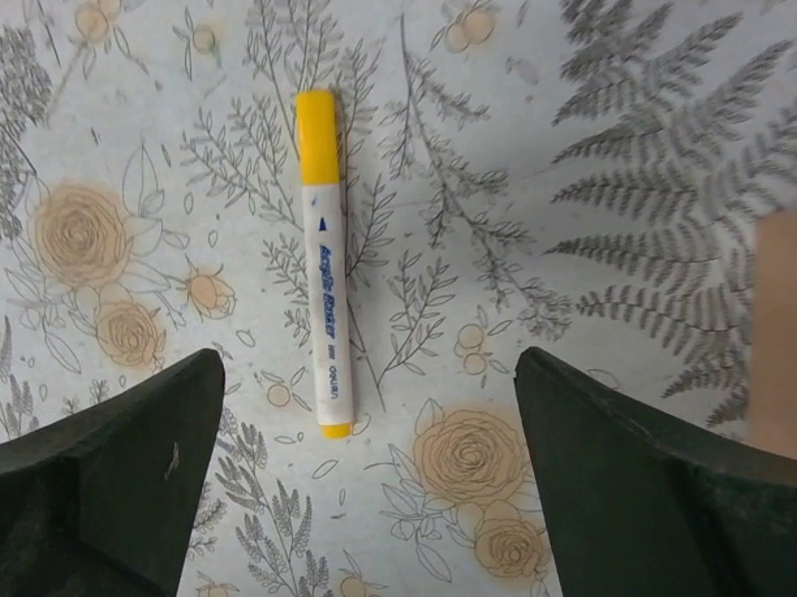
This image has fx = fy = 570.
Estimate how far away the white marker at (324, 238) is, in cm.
20.7
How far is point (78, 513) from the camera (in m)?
0.077
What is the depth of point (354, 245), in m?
0.204
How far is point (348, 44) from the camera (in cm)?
18.9
